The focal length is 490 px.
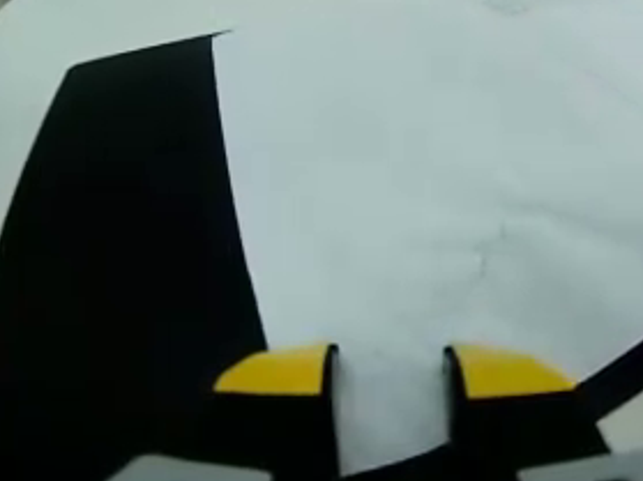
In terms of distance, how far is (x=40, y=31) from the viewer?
15.30 inches

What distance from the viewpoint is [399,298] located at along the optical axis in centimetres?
14.3

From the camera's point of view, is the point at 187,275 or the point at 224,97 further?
the point at 224,97

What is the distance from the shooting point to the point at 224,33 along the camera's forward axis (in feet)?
1.06

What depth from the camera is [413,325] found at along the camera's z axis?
0.14 m

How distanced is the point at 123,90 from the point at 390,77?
0.16 metres

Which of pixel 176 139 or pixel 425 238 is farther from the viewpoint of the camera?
pixel 176 139

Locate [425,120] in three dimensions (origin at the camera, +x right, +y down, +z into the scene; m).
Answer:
(0.046, -0.053, 0.207)

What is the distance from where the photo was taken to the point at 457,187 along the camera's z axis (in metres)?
0.17

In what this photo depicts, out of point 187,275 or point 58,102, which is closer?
point 187,275

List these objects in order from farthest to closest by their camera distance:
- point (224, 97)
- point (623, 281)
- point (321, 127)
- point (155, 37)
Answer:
point (155, 37)
point (224, 97)
point (321, 127)
point (623, 281)

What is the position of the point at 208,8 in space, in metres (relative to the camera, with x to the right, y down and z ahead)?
(-0.102, -0.191, 0.372)

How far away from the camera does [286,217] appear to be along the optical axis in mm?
175

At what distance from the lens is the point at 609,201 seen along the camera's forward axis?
0.15 metres

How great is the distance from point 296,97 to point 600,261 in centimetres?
16.3

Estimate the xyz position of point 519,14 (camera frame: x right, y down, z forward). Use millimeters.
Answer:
(132, -148, 278)

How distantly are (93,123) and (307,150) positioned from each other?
130 mm

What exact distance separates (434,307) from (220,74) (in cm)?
19.4

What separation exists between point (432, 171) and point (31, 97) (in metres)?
0.27

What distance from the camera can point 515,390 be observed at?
8.6 centimetres

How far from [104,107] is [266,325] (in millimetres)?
184

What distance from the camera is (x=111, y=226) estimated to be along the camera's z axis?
0.18 m

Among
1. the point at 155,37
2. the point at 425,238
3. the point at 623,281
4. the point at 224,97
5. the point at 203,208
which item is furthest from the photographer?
the point at 155,37
